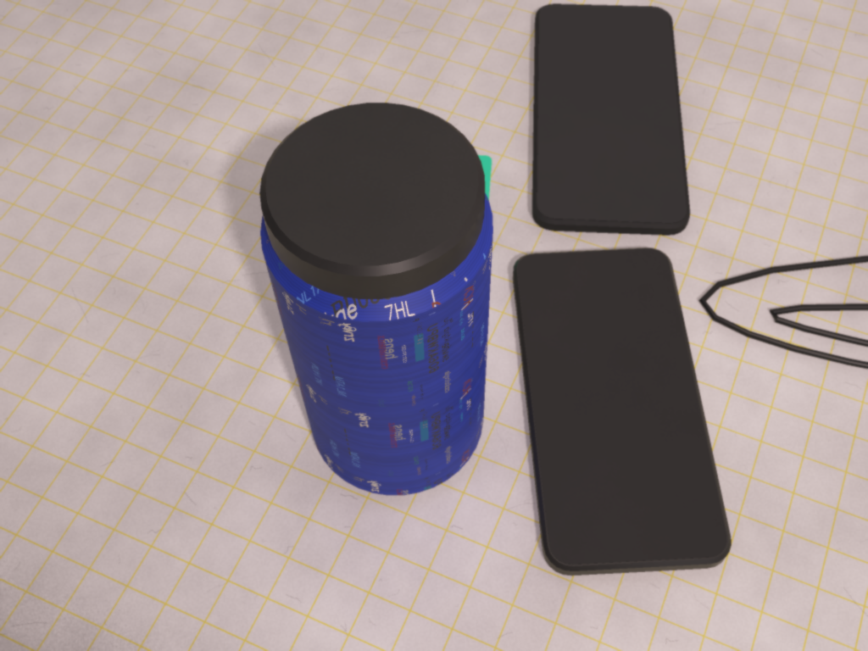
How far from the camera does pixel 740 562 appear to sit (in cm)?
37.5

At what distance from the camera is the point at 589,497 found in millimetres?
381

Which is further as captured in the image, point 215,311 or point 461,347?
point 215,311

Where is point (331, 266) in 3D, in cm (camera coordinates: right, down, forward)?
(-2.7, -1.6, 26.8)

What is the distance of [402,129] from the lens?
292mm

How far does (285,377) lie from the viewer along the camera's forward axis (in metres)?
0.42

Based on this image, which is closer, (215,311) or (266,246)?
(266,246)

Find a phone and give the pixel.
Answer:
(615, 415)

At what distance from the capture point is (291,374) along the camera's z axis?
42.2 centimetres

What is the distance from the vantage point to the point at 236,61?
52.4cm

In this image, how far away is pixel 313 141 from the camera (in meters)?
0.29

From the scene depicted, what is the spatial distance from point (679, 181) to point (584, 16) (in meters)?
0.12

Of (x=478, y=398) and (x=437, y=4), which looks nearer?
(x=478, y=398)

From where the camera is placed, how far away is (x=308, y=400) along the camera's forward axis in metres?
0.35

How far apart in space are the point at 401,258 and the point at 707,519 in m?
0.18

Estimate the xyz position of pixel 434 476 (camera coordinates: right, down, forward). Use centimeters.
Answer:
(0.0, 5.7, 37.9)

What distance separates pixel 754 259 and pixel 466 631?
0.692ft

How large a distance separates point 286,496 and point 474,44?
10.44 inches
